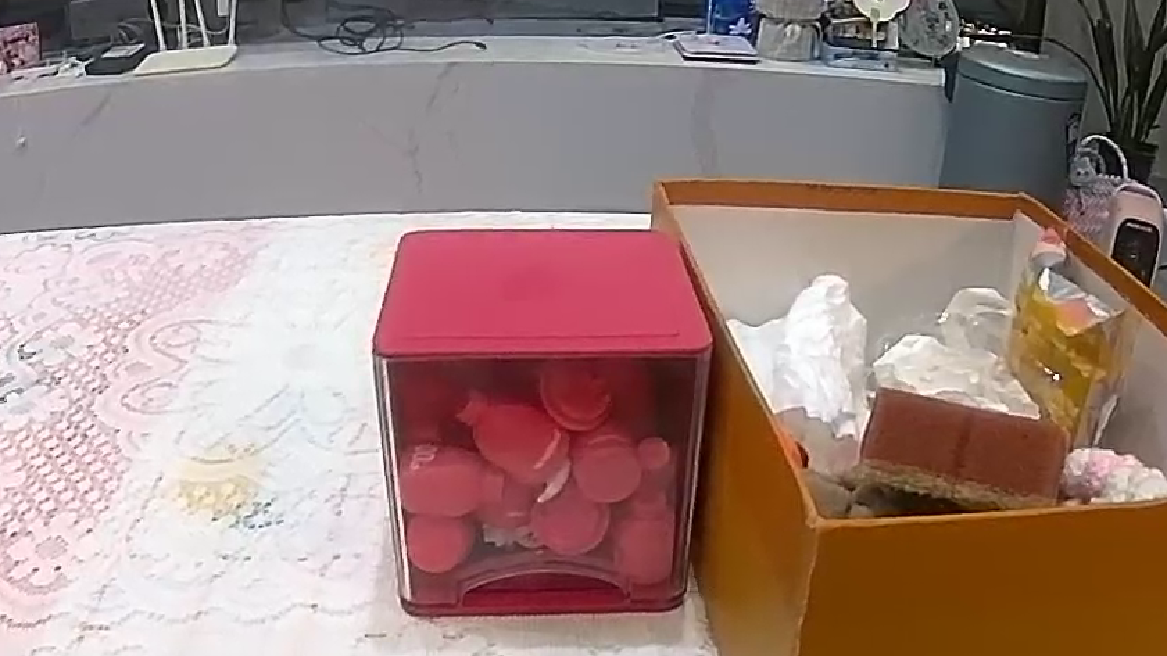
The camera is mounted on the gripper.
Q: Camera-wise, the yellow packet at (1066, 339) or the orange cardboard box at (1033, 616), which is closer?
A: The orange cardboard box is closest.
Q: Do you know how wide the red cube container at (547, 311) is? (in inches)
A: It's about 4.4 inches across.
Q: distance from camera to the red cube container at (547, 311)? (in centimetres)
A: I'd estimate 35.8 centimetres.
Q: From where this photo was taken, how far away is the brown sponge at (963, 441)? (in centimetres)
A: The depth is 32.4 centimetres.
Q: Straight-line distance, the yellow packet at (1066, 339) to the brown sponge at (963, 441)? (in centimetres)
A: It's about 12.4 centimetres.
